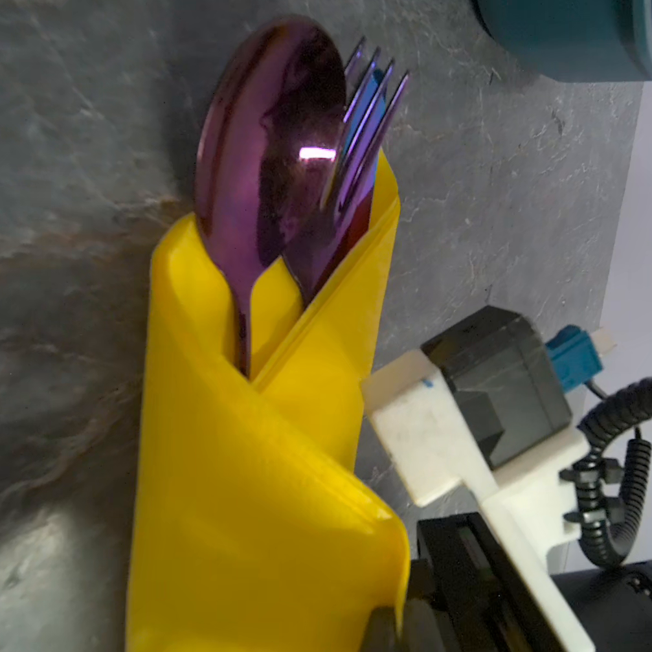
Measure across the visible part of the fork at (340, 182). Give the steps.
True span: about 6.7 cm
Edges: (302, 297), (378, 70)
Span in pixels = sqrt((378 - 302)^2 + (297 - 70)^2) = 239 px
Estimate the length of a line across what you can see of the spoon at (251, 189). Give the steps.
True span: about 2.9 cm
Edges: (196, 170), (314, 211)
Span in pixels = sqrt((314 - 196)^2 + (211 - 170)^2) = 125 px
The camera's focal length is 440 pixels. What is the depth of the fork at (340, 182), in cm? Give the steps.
Depth = focal length * true span / span in pixels = 440 * 6.7 / 239 = 12.3 cm
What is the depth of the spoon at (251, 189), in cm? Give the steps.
Depth = focal length * true span / span in pixels = 440 * 2.9 / 125 = 10.2 cm
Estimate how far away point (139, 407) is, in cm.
10.3
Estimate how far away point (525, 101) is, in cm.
23.5
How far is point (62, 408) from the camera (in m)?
0.090
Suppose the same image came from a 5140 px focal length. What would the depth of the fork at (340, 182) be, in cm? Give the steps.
Depth = focal length * true span / span in pixels = 5140 * 6.7 / 239 = 144.1 cm
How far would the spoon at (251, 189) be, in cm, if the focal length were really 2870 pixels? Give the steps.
Depth = focal length * true span / span in pixels = 2870 * 2.9 / 125 = 66.6 cm
